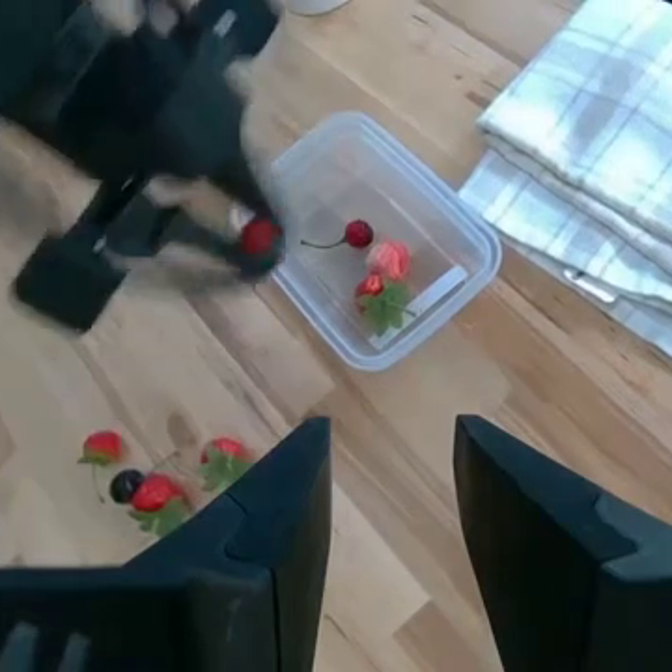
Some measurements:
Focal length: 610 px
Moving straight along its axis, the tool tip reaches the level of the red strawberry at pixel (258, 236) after 0.24 m.
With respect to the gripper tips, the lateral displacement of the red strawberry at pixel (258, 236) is 0.06 m left.
